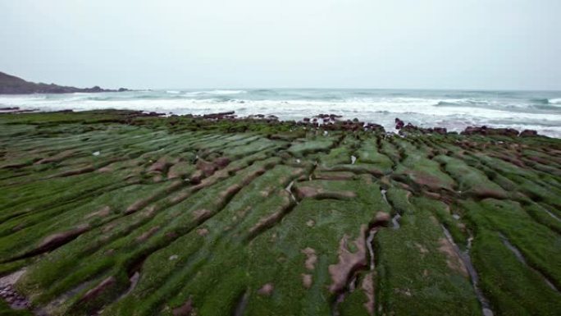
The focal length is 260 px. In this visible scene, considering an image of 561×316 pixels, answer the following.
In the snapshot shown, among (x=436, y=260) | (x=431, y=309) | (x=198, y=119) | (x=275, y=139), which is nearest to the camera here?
(x=431, y=309)

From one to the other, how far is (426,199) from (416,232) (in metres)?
3.13

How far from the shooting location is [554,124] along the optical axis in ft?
119

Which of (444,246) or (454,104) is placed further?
(454,104)

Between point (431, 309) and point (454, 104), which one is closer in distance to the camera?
point (431, 309)

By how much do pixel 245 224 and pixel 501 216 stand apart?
31.4 feet

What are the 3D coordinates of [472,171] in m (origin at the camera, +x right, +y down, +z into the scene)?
(10.44, 0.76, 14.39)

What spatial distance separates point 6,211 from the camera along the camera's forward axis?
389 inches

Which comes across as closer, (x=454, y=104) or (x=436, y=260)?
(x=436, y=260)

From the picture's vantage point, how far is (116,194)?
1138cm

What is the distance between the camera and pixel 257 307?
6.00 metres

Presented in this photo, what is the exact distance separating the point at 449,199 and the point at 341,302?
8154 millimetres

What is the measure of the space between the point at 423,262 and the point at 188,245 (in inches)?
272

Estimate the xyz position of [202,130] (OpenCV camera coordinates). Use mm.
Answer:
(-8272, -2976, 28172)

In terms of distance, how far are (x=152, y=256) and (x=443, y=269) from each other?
8.12 m

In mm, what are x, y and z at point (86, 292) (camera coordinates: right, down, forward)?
(-4524, 3137, 6156)

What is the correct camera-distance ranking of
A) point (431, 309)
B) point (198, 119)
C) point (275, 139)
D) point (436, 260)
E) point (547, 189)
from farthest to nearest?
point (198, 119) → point (275, 139) → point (547, 189) → point (436, 260) → point (431, 309)

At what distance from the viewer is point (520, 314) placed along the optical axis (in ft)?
19.1

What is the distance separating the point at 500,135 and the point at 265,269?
3124cm

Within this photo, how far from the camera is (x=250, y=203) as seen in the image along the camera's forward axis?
10812mm

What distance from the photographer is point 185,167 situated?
15.4 meters

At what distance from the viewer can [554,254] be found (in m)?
7.74

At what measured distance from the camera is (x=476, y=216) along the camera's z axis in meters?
9.95
